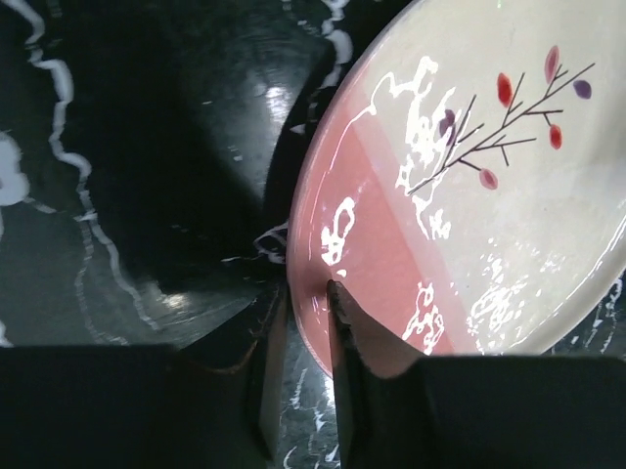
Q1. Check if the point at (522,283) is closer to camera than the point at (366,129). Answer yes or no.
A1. No.

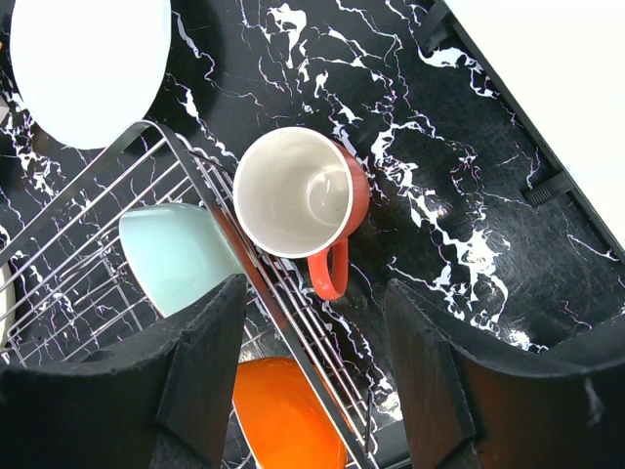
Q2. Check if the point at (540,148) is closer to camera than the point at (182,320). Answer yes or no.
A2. No.

